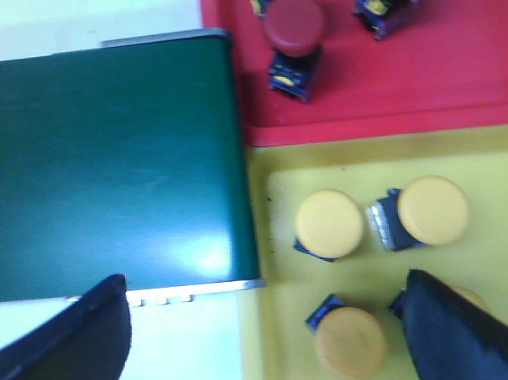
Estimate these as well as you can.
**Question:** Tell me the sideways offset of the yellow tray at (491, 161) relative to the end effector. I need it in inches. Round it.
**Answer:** right 6 in

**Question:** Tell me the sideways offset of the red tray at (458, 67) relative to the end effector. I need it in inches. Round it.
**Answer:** right 6 in

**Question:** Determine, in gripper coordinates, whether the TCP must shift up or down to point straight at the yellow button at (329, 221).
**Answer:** down

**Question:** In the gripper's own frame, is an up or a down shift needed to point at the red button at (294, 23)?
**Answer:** up

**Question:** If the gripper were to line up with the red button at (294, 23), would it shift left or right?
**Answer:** right

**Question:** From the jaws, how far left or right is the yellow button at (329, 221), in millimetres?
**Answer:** right 31 mm

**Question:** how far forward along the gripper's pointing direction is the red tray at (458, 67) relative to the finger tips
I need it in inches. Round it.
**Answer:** 9 in

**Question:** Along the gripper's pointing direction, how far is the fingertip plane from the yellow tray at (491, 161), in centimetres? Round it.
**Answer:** 20 cm

